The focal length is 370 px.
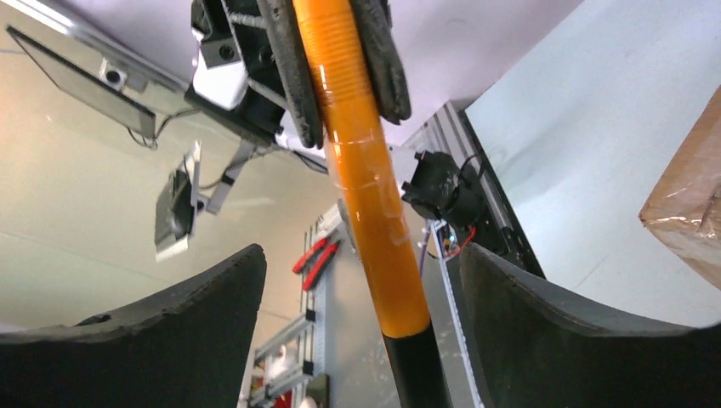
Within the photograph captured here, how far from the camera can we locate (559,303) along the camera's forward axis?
8.3cm

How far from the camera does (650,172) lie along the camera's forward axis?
409 millimetres

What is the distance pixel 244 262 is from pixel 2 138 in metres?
1.430

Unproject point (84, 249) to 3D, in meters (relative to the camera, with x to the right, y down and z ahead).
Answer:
(-1.058, 0.170, 1.372)

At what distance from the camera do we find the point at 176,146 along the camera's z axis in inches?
32.71

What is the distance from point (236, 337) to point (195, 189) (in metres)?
0.575

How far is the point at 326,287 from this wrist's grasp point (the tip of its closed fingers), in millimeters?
761

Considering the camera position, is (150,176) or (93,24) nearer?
(93,24)

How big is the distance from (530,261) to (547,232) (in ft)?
0.145

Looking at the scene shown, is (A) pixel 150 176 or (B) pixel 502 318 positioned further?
(A) pixel 150 176

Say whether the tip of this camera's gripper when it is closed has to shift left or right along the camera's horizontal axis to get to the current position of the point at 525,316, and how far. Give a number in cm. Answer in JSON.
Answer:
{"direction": "right", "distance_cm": 4.0}

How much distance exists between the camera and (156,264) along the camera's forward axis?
1.477 metres

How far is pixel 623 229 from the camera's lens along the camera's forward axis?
1.336 feet

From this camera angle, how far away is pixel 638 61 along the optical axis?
1.573 ft

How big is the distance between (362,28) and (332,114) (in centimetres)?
2.0

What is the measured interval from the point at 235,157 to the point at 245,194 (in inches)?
20.64

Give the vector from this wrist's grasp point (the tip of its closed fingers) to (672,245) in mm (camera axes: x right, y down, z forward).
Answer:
(215, 10, 101)

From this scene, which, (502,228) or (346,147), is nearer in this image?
(346,147)

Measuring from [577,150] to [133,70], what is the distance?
78.0cm

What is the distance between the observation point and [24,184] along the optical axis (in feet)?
3.878

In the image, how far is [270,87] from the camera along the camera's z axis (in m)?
0.142

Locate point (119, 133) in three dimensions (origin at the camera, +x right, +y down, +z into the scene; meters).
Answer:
(-0.750, -0.217, 1.114)

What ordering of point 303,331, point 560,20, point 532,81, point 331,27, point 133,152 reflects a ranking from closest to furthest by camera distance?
1. point 331,27
2. point 532,81
3. point 560,20
4. point 303,331
5. point 133,152

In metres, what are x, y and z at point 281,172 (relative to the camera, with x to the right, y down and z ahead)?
(-0.281, -0.107, 1.244)

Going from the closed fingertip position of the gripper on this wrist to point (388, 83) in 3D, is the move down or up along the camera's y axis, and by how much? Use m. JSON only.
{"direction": "up", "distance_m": 0.044}

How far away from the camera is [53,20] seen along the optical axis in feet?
2.070

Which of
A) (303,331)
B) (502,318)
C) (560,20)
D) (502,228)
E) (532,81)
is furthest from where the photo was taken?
(303,331)
